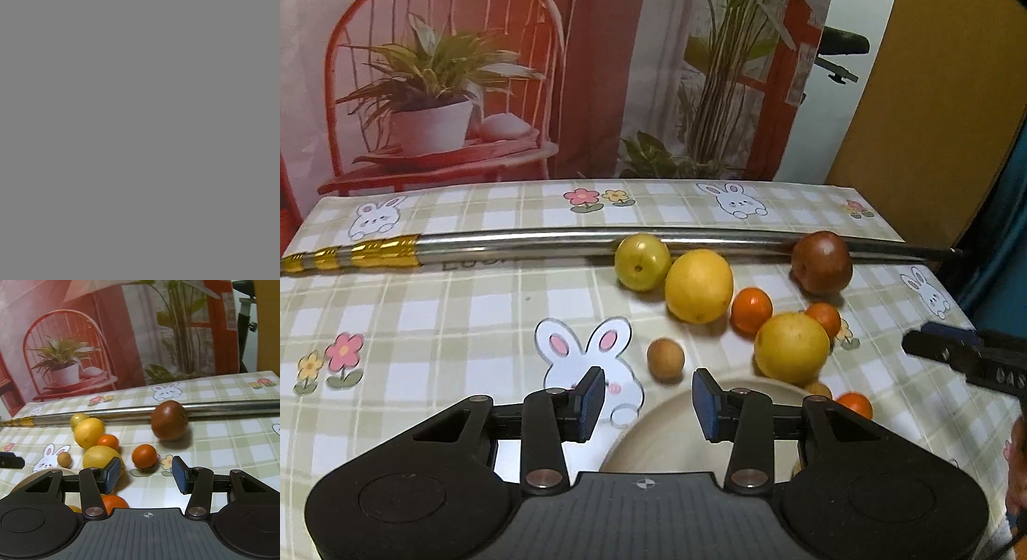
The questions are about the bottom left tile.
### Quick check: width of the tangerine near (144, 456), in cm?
3.7

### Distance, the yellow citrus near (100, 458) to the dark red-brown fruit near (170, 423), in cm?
11.1

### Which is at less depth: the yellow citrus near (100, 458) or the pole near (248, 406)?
yellow citrus

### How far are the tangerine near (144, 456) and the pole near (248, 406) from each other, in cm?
20.5

